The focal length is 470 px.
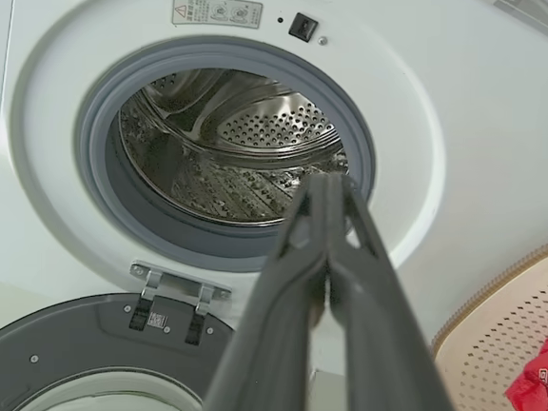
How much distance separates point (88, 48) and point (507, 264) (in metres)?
0.561

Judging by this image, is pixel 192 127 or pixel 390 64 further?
pixel 192 127

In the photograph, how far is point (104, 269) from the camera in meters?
0.676

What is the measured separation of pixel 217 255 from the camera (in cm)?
66.9

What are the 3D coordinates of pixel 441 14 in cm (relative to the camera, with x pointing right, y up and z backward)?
(14.8, 16.9, -39.2)

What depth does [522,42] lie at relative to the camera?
404 millimetres

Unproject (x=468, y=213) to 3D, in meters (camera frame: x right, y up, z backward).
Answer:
(0.233, -0.010, -0.550)

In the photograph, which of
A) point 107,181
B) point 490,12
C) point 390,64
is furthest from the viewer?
point 107,181

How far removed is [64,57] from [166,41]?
0.102m

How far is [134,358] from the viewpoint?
62.2 cm

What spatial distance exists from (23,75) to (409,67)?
377 mm

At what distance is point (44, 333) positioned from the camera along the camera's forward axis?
60.3cm

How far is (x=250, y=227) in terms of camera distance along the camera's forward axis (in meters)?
0.711

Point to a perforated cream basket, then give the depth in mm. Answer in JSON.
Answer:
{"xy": [495, 394], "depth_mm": 636}

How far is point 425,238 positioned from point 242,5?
0.353 m

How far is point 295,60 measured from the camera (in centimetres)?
45.8

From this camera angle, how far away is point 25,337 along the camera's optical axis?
596mm

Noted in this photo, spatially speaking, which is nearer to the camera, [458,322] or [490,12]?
[490,12]
